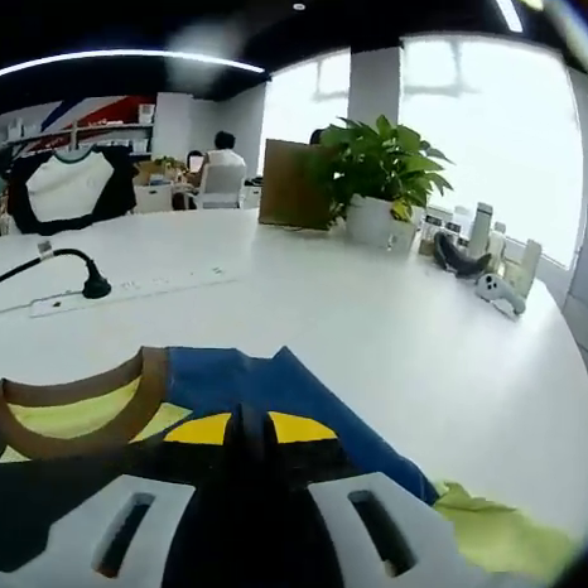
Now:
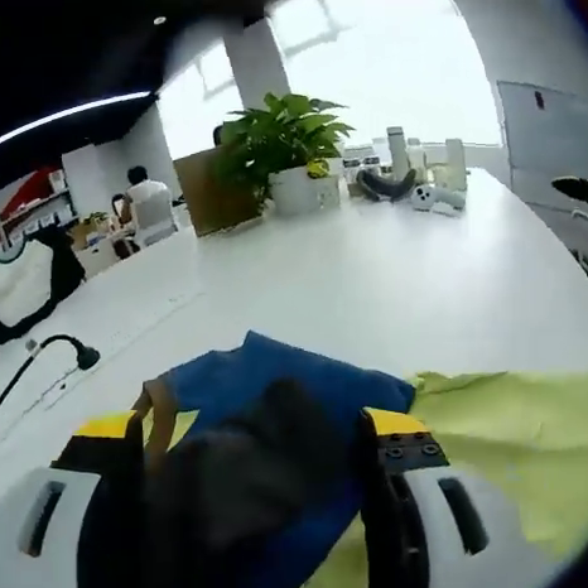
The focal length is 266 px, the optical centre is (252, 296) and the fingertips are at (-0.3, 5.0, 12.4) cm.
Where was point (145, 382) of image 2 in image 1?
[144, 347]
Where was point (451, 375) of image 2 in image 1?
[472, 494]
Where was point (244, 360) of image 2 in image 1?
[266, 375]
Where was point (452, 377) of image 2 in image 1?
[472, 497]
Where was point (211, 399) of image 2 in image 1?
[212, 403]
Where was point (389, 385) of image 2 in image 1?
[416, 478]
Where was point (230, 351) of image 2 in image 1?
[253, 358]
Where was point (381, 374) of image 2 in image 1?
[412, 464]
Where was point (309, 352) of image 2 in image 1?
[344, 404]
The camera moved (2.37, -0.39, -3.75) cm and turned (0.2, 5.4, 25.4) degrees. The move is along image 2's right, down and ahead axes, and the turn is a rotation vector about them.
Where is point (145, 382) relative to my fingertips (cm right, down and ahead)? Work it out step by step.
In image 1: (144, 347)
Lens distortion: too large to triangulate
Depth by eye ≈ 22.0 cm
Right of the camera ≈ -9.8 cm
Down from the camera ≈ 8.0 cm
Offset = (right, down, depth) − fingertips = (-9.8, 8.0, 22.0) − (-0.3, 5.0, 12.4) = (-9.5, 3.0, 9.6) cm
Would closing now pinch that exact spot? no
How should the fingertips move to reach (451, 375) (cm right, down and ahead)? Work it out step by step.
In image 1: (472, 494)
Lens distortion: too large to triangulate
Depth by eye ≈ 14.7 cm
Right of the camera ≈ 14.5 cm
Down from the camera ≈ 5.8 cm
Offset = (right, down, depth) − fingertips = (14.5, 5.8, 14.7) − (-0.3, 5.0, 12.4) = (14.8, 0.8, 2.3) cm
Would closing now pinch that exact spot? no
